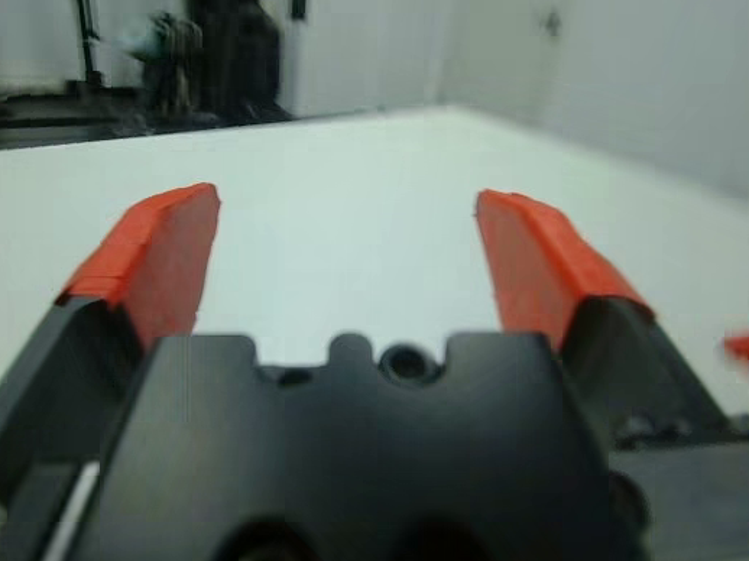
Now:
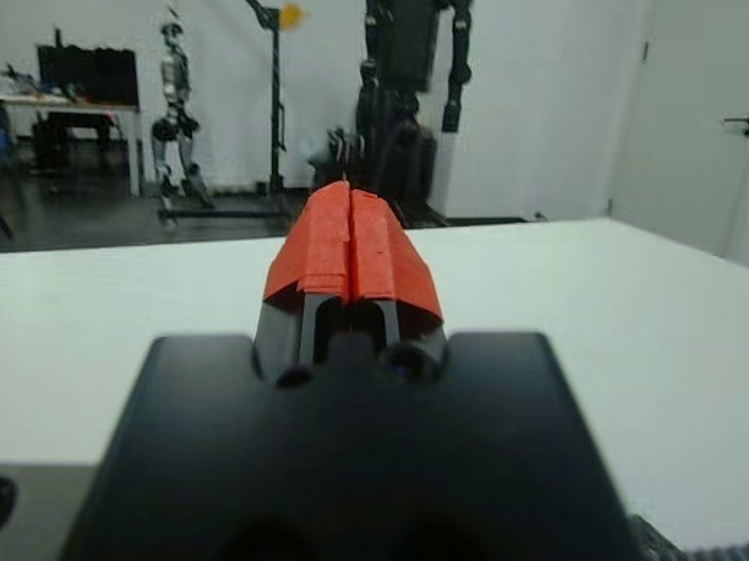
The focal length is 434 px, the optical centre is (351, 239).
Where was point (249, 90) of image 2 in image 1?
out of view
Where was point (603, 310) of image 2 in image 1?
[470, 190]
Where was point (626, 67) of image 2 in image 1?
out of view
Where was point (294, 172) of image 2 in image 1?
[115, 68]
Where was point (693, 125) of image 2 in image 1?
[512, 22]
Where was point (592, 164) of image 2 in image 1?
[429, 60]
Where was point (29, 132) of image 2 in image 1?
out of view
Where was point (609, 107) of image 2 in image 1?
[443, 2]
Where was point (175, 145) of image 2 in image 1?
out of view
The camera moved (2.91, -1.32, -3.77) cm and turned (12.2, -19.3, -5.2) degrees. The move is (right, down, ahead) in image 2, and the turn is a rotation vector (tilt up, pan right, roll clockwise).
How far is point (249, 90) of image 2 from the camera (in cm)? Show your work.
In image 1: out of view, so can't triangulate
Depth: about 260.9 cm
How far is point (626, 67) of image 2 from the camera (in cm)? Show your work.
In image 1: out of view, so can't triangulate
Depth: about 308.4 cm
